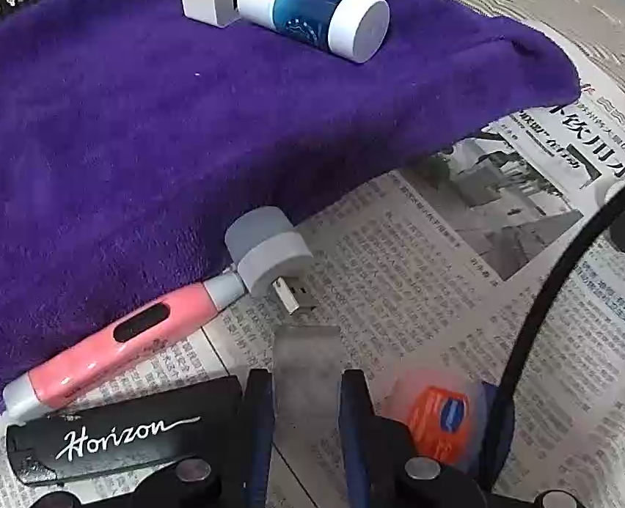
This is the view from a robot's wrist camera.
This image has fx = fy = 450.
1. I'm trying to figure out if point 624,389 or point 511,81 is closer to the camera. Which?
point 624,389
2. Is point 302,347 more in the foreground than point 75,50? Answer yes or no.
Yes.
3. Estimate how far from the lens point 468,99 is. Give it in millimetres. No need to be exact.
177
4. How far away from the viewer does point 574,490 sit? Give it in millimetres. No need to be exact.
110
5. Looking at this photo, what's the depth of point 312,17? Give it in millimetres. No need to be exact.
197
